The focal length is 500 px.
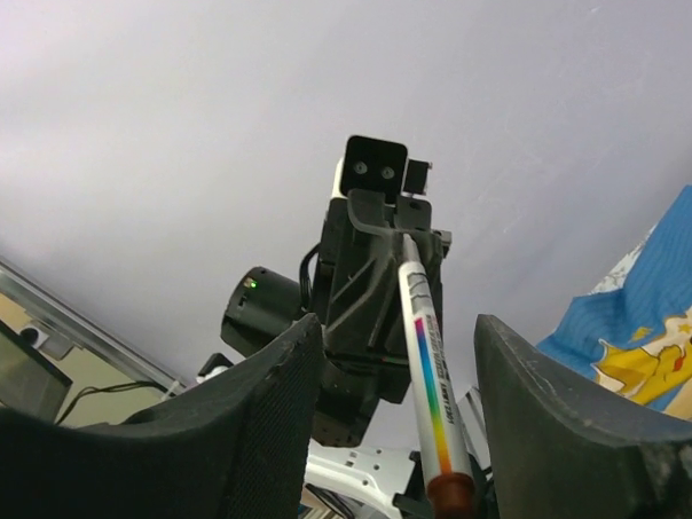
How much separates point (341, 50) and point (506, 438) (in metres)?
0.663

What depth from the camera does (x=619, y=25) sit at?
663 millimetres

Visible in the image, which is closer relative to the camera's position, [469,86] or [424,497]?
[424,497]

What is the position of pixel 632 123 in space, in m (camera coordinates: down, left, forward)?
(-0.205, -0.428, 0.696)

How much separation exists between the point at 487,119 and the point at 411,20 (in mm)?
170

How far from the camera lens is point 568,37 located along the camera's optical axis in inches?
26.29

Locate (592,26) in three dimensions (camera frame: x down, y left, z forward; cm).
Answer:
(-32.9, -34.8, 66.4)

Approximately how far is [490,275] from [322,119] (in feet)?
1.125

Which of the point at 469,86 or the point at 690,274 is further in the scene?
the point at 469,86

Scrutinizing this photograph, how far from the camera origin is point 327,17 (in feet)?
2.185

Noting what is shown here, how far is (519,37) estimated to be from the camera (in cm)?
66.9

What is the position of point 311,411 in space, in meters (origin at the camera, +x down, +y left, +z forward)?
(0.037, 0.008, 0.121)

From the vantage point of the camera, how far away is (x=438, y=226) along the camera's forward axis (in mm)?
738

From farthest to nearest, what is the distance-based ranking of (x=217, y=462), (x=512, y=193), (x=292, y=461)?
1. (x=512, y=193)
2. (x=292, y=461)
3. (x=217, y=462)

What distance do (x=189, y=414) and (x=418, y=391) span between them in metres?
0.066

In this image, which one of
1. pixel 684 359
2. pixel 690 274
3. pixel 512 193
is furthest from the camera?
pixel 512 193

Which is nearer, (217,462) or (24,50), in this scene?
(217,462)

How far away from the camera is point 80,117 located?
70.5 centimetres

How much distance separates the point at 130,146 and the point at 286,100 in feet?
0.732

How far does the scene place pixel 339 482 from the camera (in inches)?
19.83

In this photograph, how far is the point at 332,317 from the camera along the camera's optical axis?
0.251 m

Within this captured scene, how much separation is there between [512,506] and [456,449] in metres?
0.018

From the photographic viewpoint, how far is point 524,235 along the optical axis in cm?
73.8
